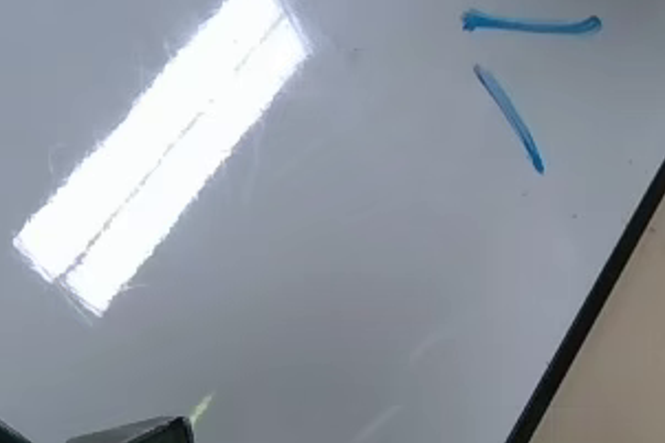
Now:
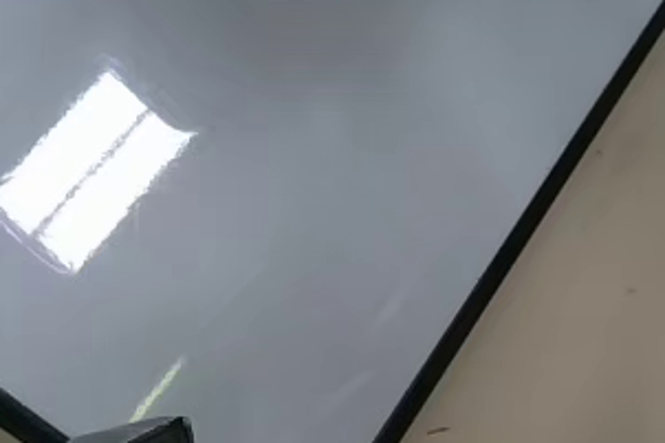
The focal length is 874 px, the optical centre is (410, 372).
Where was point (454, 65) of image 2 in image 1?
[516, 154]
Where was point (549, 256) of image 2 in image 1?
[613, 337]
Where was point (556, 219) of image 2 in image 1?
[617, 299]
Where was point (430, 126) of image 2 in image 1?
[496, 215]
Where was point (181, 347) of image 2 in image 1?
out of view
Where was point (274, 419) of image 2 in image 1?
out of view
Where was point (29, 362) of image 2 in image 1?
out of view
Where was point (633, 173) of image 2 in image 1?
out of view
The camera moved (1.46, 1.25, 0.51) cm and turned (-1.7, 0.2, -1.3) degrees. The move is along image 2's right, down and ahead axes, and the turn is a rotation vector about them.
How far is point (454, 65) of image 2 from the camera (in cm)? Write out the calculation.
In image 1: (516, 154)
Lens distortion: small
Corrected for the turn = (516, 154) rotated by (1.7, -0.2, 1.3) degrees = (519, 129)
Parallax in x = 519 − 454 = 65 px
Pixels from centre = 519 − 410 = 109 px
Depth = (focal length × move right − pixels from centre × move ahead) ÷ parallax = (874 × 1.46 − 109 × 0.51) ÷ 65 = (1276.04 − 55.59) ÷ 65 = 1220.45 ÷ 65 = 18.8 cm
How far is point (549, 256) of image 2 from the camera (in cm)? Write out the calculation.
In image 1: (613, 337)
Lens distortion: small
Corrected for the turn = (613, 337) rotated by (1.7, -0.2, 1.3) degrees = (611, 316)
Parallax in x = 611 − 549 = 62 px
Pixels from centre = 611 − 410 = 201 px
Depth = (focal length × move right − pixels from centre × move ahead) ÷ parallax = (874 × 1.46 − 201 × 0.51) ÷ 62 = (1276.04 − 102.51) ÷ 62 = 1173.53 ÷ 62 = 18.9 cm
